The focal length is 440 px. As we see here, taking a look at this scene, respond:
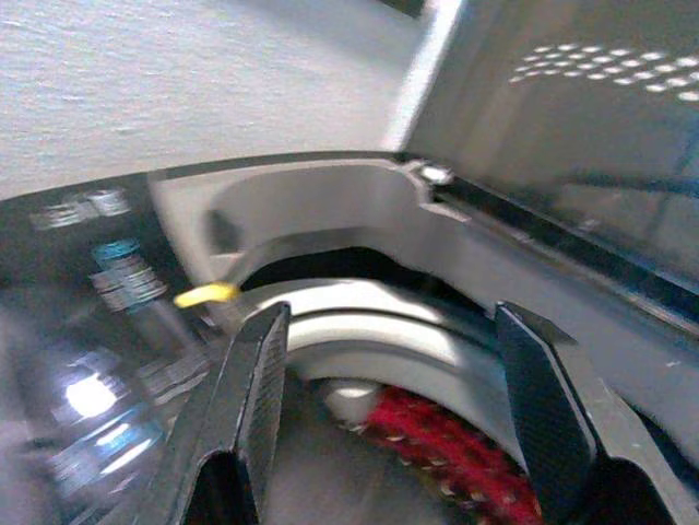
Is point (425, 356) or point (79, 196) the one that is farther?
point (425, 356)

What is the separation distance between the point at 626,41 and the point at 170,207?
14.01 inches

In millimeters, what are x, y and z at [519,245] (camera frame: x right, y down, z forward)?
(139, -9, 356)

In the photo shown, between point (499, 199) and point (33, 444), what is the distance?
35.3 cm

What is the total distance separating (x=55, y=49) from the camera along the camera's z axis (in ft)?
1.132

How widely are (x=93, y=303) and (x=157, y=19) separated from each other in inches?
12.01

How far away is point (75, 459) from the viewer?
13.2 cm

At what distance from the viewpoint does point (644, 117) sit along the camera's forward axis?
318 millimetres

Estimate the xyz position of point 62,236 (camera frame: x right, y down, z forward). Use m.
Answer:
(-0.151, -0.010, 0.231)

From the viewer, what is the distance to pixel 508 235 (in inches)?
14.46

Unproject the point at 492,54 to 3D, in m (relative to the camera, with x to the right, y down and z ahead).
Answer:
(0.131, -0.184, 0.398)

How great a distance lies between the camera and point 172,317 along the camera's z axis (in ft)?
0.632

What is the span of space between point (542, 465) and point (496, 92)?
1.232 feet

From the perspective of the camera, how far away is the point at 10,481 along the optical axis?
12.4 cm

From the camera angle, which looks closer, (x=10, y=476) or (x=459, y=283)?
(x=10, y=476)

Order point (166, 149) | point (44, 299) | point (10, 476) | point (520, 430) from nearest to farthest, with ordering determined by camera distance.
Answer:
1. point (520, 430)
2. point (10, 476)
3. point (44, 299)
4. point (166, 149)

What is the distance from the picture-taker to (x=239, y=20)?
0.438 metres

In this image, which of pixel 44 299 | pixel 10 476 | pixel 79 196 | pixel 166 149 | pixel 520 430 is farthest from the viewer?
pixel 166 149

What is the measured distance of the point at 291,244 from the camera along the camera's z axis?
39.4cm

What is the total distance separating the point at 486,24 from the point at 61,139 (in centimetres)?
39.3

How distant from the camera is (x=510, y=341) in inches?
4.01

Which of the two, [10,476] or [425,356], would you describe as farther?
[425,356]

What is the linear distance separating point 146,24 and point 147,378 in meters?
0.346
